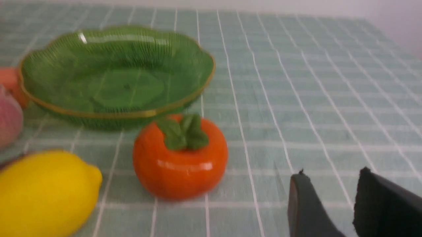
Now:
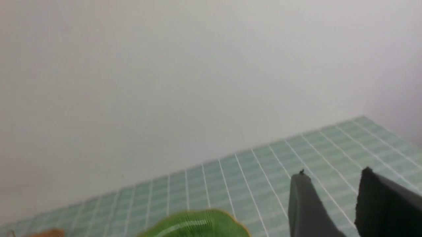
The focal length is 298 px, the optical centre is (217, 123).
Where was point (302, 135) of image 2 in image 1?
[296, 17]
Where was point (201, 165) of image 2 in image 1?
[176, 11]
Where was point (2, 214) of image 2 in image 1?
out of view
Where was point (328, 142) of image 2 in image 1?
[321, 28]
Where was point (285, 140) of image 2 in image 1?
[276, 16]
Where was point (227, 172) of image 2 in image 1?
[204, 23]
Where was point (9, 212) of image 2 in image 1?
out of view
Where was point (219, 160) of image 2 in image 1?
[198, 12]
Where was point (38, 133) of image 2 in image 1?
out of view
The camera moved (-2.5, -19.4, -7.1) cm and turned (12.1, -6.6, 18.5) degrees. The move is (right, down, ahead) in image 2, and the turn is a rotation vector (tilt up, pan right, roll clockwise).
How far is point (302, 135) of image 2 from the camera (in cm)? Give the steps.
Same point in image 1: (296, 17)
Lens distortion: small
With the camera's turn undone = (296, 17) rotated by (-12.1, 6.6, -18.5) degrees = (300, 57)
Disparity in y = 57 - 135 = -78 px
Pixels from centre = 57 - 123 = -66 px
Depth = (focal length · move down - pixels from centre · move ahead) / disparity = (298 · (-19.4) - (-66) · (-7.1)) / (-78) = (-5781.2 - 468.6) / (-78) = -6249.8 / (-78) = 80.1 cm
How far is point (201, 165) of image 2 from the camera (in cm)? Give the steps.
Same point in image 1: (176, 11)
Lens distortion: small
With the camera's turn undone = (176, 11) rotated by (-12.1, 6.6, -18.5) degrees = (190, 91)
Disparity in y = 91 - 165 = -74 px
Pixels from centre = 91 - 123 = -32 px
Depth = (focal length · move down - pixels from centre · move ahead) / disparity = (298 · (-19.4) - (-32) · (-7.1)) / (-74) = (-5781.2 - 227.2) / (-74) = -6008.4 / (-74) = 81.2 cm
